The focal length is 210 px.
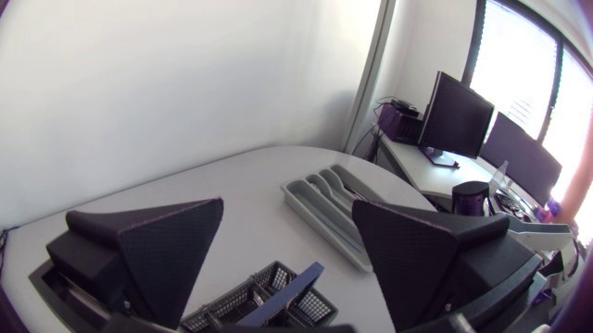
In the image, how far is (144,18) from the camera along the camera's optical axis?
1.178 ft

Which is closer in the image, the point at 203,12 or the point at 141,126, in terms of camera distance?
the point at 203,12

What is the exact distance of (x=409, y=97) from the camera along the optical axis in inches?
72.09

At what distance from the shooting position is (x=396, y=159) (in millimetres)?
1096

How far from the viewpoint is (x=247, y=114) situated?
78.3 centimetres

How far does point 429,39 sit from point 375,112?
42.50 inches

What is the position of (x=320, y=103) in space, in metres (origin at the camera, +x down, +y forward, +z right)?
(-0.251, 1.071, 0.169)

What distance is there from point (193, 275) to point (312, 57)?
93.9 centimetres

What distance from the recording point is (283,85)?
2.739 feet

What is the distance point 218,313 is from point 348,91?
1.247 m

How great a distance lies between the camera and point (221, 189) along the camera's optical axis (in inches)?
25.13

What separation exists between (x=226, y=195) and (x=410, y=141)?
1216 mm

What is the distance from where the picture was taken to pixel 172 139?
0.607 m

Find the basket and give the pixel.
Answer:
(266, 295)

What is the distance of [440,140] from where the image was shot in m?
1.034

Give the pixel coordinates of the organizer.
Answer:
(335, 212)

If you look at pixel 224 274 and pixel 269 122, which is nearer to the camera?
pixel 224 274

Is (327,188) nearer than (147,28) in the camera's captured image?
No

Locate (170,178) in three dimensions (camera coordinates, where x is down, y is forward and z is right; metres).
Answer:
(0.091, 0.623, -0.391)
